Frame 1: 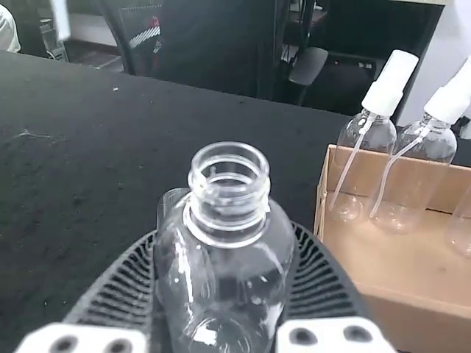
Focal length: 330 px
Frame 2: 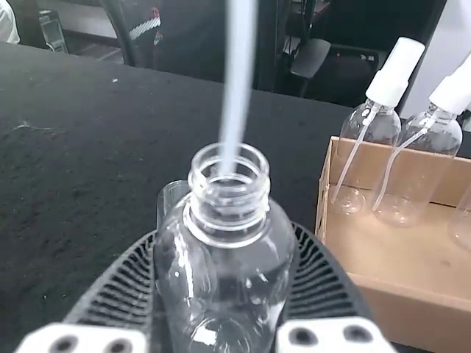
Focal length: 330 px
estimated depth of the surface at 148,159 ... 0.327 m
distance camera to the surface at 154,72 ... 0.467 m
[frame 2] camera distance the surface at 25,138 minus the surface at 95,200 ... 0.063 m
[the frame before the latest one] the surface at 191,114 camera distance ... 0.405 m
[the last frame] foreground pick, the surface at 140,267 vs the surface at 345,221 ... The surface at 140,267
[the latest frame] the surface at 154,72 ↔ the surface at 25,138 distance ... 0.190 m
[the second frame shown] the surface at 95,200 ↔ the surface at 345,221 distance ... 0.210 m
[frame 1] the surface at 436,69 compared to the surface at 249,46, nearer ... The surface at 249,46
